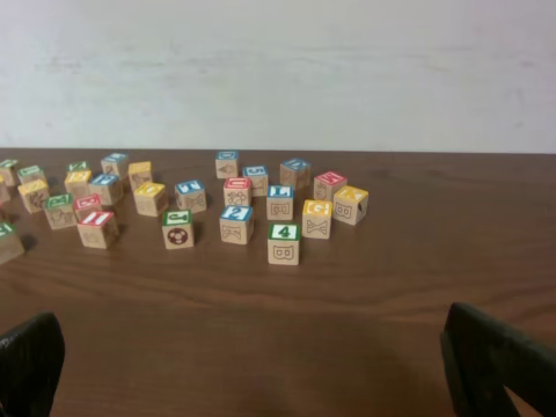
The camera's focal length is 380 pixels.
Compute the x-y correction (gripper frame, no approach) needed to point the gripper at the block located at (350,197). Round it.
right by 12 cm, down by 9 cm

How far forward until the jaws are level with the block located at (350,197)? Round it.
~32 cm

